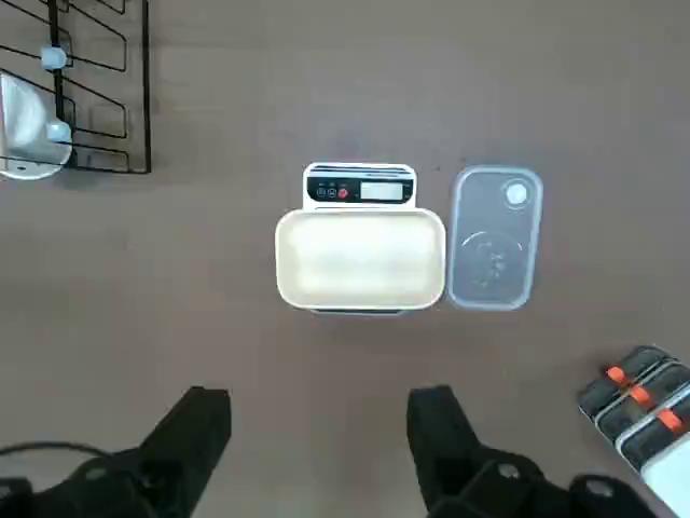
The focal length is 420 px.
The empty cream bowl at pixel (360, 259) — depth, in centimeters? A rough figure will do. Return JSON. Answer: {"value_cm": 54}
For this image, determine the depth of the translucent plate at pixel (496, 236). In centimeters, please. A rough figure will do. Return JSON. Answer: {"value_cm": 56}
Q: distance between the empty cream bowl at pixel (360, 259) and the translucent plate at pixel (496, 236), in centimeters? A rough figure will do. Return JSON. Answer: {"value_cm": 19}
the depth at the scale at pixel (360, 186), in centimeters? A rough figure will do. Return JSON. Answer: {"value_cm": 55}
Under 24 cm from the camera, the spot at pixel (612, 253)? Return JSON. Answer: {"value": false}
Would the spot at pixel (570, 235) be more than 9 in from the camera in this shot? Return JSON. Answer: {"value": true}
